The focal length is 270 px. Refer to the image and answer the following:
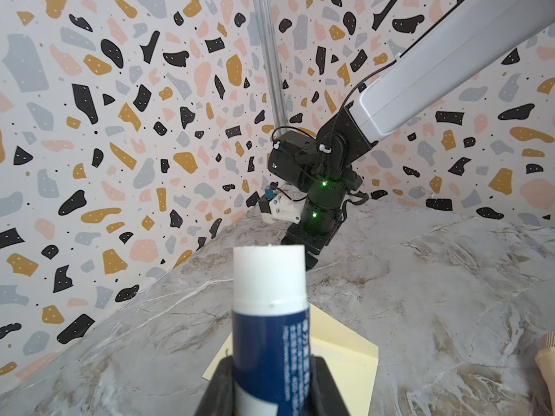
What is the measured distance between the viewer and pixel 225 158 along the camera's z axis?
0.70 metres

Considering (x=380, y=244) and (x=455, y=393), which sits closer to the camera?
(x=455, y=393)

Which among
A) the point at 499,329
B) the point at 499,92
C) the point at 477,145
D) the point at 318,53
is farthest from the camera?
the point at 318,53

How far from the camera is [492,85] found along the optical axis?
1.722ft

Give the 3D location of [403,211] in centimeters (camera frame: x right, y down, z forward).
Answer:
(29.1, 1.0, 61.8)

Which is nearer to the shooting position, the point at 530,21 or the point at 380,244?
the point at 530,21

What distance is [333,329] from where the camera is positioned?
1.292ft

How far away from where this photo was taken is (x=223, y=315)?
0.46 m

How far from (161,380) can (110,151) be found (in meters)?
0.38

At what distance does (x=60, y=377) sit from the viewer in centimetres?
40.9

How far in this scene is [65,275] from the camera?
468 millimetres

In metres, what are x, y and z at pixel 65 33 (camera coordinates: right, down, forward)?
(-0.331, -0.255, 0.432)

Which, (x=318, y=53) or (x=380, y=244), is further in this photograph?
(x=318, y=53)

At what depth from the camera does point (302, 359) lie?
6.8 centimetres

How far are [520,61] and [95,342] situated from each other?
0.88m

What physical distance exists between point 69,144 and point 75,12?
19.1 cm

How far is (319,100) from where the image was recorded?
0.74 meters

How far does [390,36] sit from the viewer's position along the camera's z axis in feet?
1.95

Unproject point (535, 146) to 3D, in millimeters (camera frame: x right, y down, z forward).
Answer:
(493, -109, 522)

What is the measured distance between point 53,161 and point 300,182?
0.40 metres

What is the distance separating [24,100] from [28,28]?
95mm

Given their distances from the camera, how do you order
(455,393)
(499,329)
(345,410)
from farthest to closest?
1. (499,329)
2. (455,393)
3. (345,410)

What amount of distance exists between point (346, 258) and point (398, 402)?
0.25m
